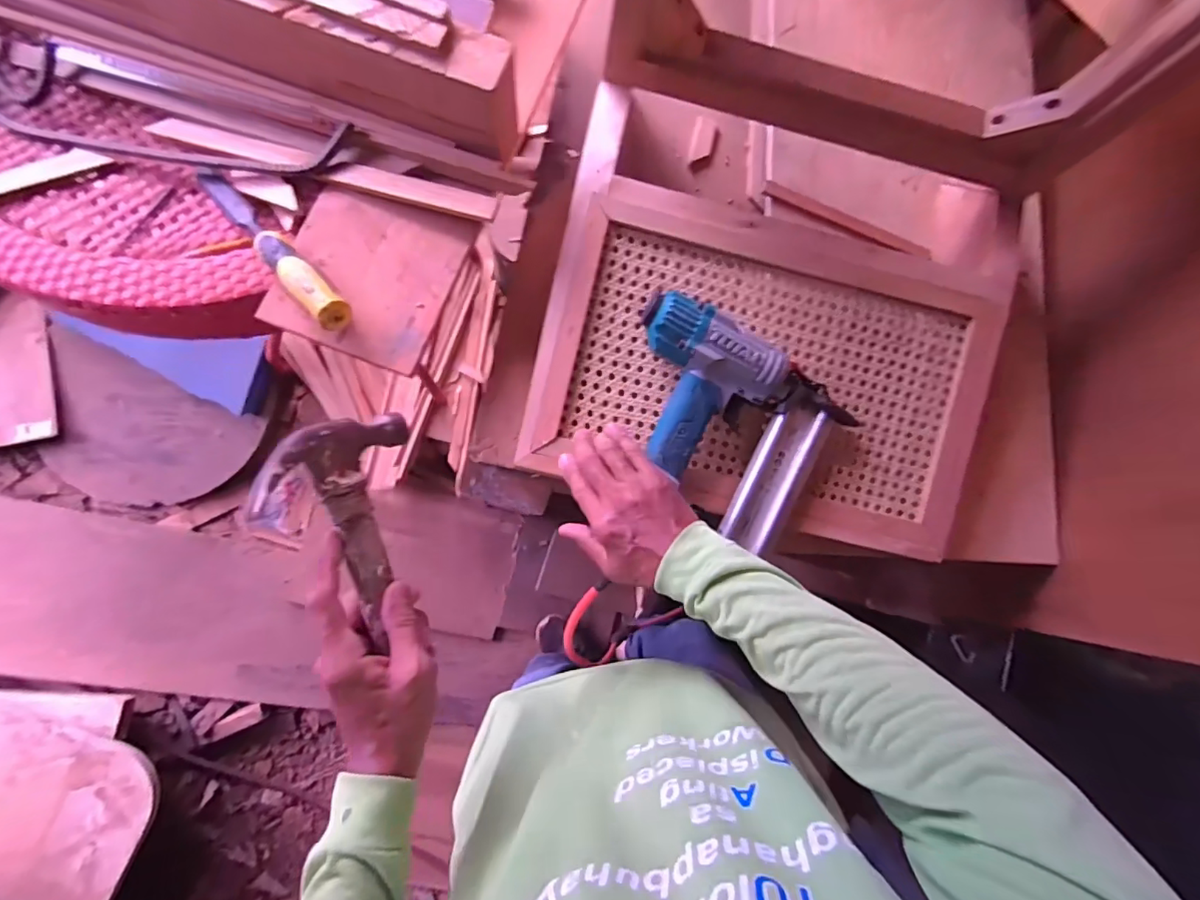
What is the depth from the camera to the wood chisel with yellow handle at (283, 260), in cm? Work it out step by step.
Opposite edges: (197, 175), (345, 326)
Actual size across the view ≈ 19.3 cm
Apparent size = √((345 - 197)² + (326 - 175)²) = 211 px
Focal length ≈ 540 px
Distance = focal length × actual size / apparent size = 540 × 19.3 / 211 = 49.4 cm
